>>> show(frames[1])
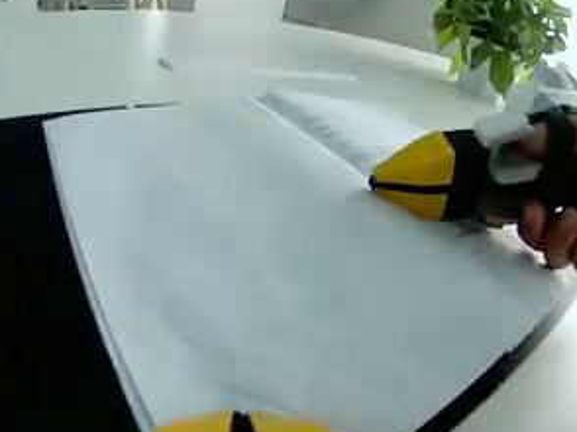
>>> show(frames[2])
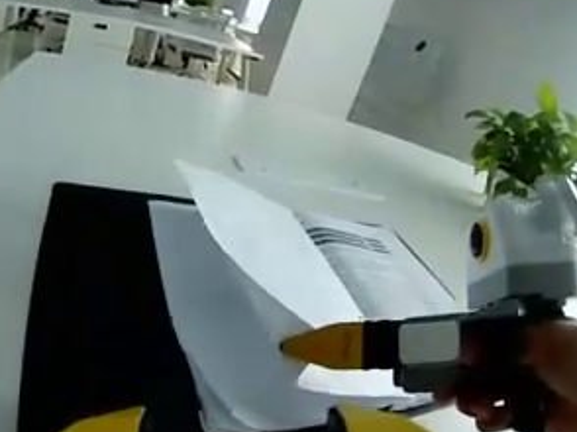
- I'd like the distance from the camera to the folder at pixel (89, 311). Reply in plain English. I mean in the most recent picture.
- Maybe 28.0 cm.
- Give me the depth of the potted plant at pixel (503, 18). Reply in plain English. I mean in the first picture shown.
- 71.1 cm from the camera.
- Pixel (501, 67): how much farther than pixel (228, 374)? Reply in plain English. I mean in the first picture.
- Roughly 59.9 cm farther from the camera.
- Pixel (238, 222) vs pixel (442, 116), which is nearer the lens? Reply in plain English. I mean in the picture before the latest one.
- Pretty sure it's pixel (238, 222).
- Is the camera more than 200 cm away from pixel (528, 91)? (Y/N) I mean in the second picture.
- Y
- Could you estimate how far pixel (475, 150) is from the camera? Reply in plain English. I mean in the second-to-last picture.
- Estimated at 21.6 cm.
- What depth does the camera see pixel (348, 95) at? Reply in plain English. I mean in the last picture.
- Around 322.2 cm.
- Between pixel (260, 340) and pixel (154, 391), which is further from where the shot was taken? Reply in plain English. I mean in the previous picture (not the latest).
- Pixel (260, 340), by depth.
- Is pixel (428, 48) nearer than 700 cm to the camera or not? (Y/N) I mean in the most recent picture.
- Y
